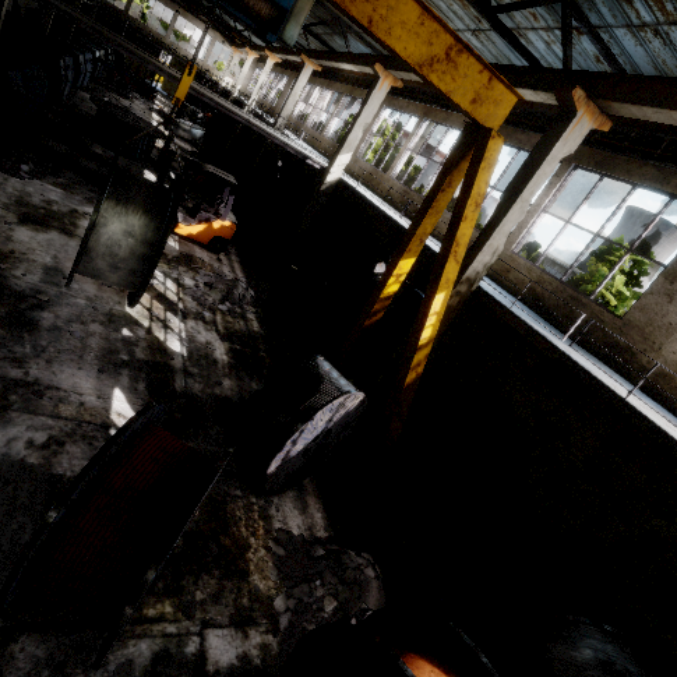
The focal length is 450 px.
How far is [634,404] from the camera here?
648cm

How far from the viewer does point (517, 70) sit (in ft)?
30.8

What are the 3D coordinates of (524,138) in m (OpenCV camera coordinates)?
(5.45, -5.88, 12.86)

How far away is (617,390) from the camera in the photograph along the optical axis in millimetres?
6812

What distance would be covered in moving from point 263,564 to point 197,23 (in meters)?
55.5

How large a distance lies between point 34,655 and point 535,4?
472 inches

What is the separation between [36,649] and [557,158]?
992cm

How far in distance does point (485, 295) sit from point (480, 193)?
8.18ft

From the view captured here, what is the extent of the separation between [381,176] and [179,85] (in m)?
14.5

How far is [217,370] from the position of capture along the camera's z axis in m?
9.11

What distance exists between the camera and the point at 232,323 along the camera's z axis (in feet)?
36.8

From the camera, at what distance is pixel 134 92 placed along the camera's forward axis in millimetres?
34528

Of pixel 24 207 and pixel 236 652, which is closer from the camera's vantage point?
pixel 236 652

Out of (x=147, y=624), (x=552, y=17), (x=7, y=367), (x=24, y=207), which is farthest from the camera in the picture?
(x=24, y=207)

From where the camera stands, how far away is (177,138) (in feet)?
95.8

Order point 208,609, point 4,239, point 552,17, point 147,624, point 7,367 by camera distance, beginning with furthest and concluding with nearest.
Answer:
point 552,17 → point 4,239 → point 7,367 → point 208,609 → point 147,624

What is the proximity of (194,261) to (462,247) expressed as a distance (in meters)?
8.54

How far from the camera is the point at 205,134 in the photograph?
3559 centimetres

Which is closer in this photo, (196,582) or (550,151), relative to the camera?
(196,582)

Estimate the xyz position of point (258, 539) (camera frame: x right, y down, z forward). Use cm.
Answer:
(-109, 274, 623)

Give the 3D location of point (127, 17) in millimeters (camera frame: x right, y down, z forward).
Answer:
(-20192, -30841, 42090)

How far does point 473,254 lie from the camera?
887 centimetres

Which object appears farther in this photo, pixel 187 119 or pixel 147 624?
pixel 187 119
